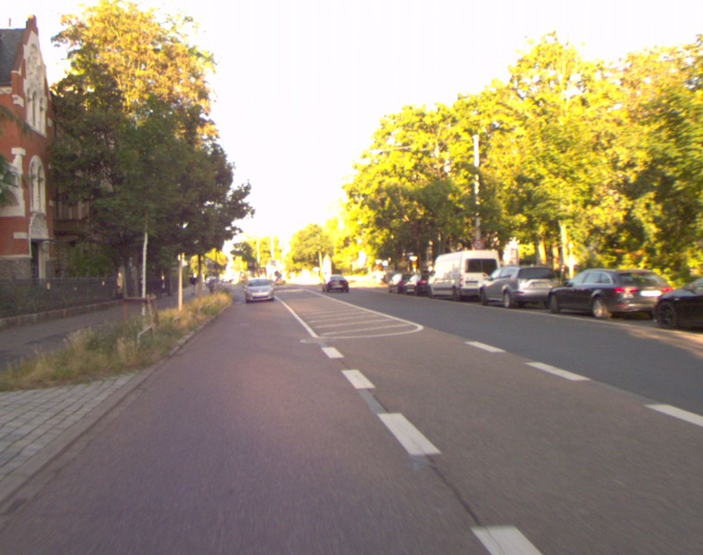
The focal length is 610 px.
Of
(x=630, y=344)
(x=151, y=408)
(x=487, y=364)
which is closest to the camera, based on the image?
(x=151, y=408)

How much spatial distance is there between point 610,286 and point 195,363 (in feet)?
39.9

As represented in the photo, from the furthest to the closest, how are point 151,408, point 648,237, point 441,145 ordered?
1. point 441,145
2. point 648,237
3. point 151,408

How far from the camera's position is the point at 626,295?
17.8 metres

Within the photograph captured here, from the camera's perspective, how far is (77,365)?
30.4ft

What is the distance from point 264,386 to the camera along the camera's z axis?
812 centimetres

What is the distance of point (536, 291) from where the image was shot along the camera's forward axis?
934 inches

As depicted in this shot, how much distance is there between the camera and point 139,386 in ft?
28.9

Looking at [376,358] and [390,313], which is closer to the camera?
[376,358]

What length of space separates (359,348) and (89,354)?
5179 millimetres

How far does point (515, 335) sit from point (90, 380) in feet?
27.5

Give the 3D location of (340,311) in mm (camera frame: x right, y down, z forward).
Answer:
(-592, 1182, 21585)

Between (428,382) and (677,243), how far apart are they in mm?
26682

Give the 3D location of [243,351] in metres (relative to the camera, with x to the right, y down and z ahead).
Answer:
(-2.43, 1.58, 12.99)

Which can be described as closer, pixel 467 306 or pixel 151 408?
pixel 151 408

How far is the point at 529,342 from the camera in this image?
12166 mm

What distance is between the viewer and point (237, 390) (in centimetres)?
837

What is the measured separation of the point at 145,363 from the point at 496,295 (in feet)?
59.7

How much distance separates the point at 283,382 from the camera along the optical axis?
835 centimetres

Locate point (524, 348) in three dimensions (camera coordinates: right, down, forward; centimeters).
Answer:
(280, 122, 1103)

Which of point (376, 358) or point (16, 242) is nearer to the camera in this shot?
point (376, 358)

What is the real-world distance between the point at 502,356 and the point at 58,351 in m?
8.78

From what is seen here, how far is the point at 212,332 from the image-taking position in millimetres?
17564
